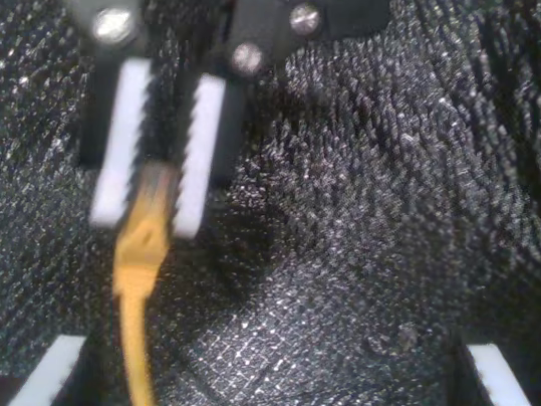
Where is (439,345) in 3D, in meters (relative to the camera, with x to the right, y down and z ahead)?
(0.125, 0.105, 0.455)

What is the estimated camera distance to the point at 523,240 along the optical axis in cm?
46.7

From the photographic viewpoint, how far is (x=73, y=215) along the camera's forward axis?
431 millimetres

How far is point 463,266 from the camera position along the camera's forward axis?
461mm

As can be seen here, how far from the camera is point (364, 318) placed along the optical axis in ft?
1.48

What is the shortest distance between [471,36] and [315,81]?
0.410ft

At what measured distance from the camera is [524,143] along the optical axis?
0.47 metres

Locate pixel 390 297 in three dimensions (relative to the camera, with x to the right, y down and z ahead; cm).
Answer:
(9.0, 7.1, 45.5)

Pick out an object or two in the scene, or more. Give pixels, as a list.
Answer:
- cable (131, 291)

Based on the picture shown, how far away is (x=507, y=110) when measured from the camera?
467 millimetres

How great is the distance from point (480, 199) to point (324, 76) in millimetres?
150

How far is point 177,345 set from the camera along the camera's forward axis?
0.44 metres

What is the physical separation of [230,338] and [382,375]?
0.12m

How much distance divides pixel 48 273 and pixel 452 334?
0.966 ft

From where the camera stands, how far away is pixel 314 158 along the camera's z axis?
0.45 m
